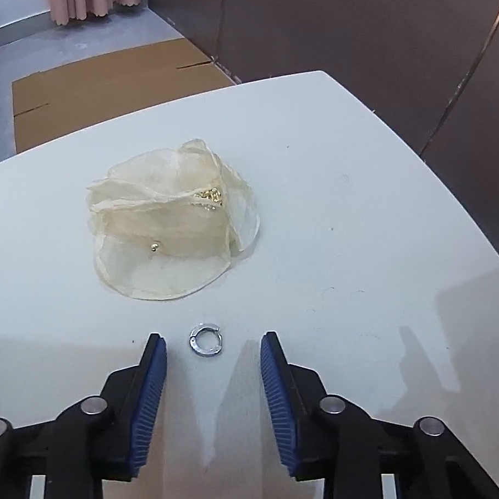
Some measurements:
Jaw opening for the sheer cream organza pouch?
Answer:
3.1 inches
